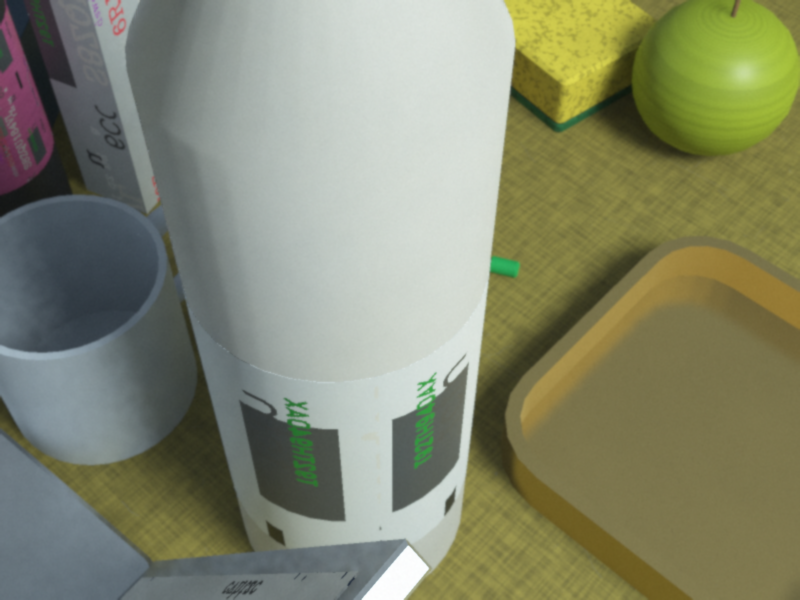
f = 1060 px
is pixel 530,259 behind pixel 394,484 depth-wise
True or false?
True
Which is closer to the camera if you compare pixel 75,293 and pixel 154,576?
Pixel 154,576
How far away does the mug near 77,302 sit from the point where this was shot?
466 millimetres
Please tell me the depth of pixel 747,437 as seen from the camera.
440 millimetres
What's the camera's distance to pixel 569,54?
536 millimetres
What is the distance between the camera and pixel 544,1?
562 millimetres
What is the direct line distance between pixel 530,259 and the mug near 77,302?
208 millimetres
